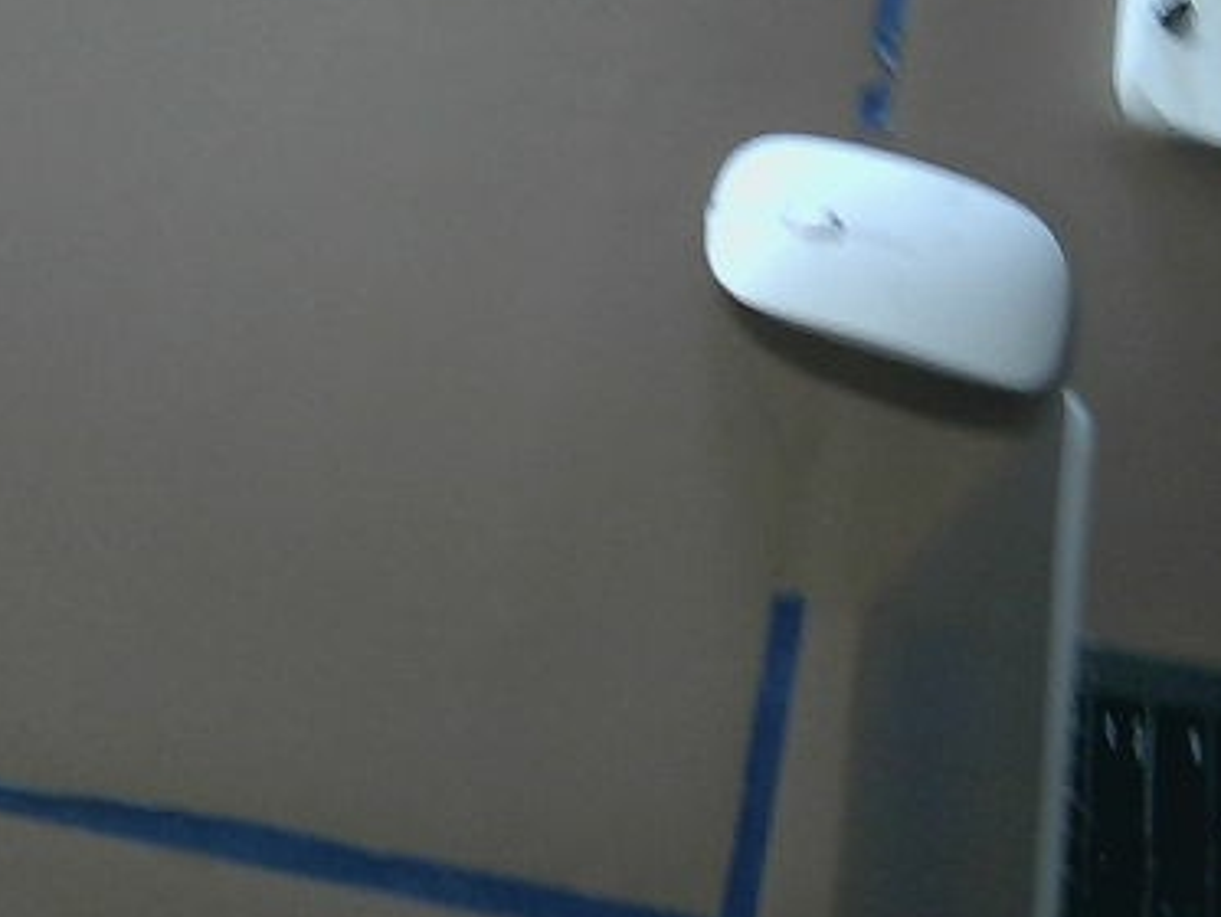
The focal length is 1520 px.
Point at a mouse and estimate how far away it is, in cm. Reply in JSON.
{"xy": [859, 243], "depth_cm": 42.8}
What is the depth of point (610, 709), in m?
0.389
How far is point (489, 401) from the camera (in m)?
0.409
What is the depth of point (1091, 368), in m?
0.458
